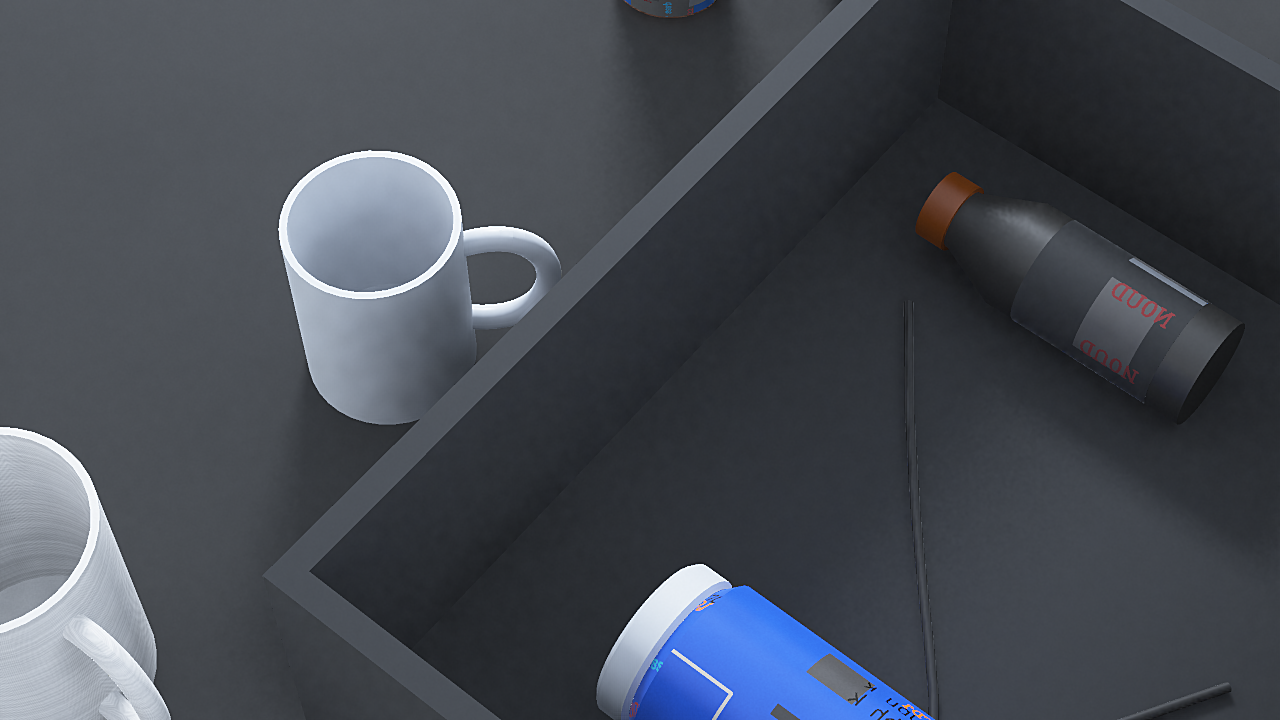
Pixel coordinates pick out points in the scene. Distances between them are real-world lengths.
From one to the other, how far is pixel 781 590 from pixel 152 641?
24.0cm

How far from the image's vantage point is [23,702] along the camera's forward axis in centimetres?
84.1

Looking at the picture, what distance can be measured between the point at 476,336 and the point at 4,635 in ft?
0.856

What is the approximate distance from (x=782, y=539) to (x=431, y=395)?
0.152 meters

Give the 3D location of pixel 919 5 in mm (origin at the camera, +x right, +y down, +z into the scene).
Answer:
(113, -143, 968)

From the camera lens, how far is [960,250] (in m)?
0.973

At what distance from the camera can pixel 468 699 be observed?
0.771 m

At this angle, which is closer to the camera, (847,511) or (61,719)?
(61,719)

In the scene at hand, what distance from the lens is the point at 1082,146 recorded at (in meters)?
1.006

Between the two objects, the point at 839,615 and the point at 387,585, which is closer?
the point at 387,585

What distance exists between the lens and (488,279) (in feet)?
3.303

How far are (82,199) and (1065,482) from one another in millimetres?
432

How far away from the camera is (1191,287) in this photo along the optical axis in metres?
0.996

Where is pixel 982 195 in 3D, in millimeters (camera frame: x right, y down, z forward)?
(140, -67, 978)

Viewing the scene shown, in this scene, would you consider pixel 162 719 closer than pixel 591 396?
Yes

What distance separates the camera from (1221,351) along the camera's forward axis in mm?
935

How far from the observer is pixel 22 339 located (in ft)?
3.255
